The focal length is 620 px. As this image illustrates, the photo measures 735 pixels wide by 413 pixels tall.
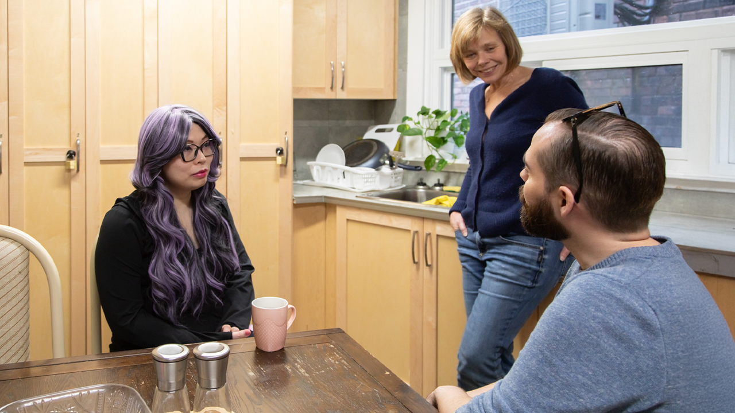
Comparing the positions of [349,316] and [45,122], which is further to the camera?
[349,316]

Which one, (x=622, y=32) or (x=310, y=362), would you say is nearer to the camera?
(x=310, y=362)

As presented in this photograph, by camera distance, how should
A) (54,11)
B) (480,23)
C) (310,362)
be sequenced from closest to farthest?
(310,362) → (480,23) → (54,11)

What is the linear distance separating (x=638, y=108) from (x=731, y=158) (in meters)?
0.40

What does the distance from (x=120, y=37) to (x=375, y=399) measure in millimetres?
1944

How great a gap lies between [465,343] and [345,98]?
63.4 inches

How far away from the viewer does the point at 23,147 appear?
2258 mm

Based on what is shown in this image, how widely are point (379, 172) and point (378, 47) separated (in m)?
0.70

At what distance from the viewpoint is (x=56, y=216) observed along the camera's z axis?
2.34m

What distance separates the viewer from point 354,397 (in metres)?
1.02

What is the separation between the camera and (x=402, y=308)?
2.60 meters

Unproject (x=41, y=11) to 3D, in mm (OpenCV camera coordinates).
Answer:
(-1178, -703, 2246)

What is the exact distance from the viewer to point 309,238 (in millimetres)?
2938

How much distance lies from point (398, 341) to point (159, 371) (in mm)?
1940

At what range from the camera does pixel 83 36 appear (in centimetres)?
232

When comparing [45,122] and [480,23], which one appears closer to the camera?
[480,23]

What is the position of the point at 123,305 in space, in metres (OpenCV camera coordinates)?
(-0.60, 0.24, 1.53)

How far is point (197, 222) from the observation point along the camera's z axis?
5.64 ft

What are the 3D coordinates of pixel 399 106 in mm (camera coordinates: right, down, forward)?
(176, -544, 3383)

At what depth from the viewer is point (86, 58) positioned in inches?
92.0

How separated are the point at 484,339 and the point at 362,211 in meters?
1.01

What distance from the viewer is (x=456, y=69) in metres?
2.05

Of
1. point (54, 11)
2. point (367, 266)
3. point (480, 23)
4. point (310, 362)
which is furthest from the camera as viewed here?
point (367, 266)
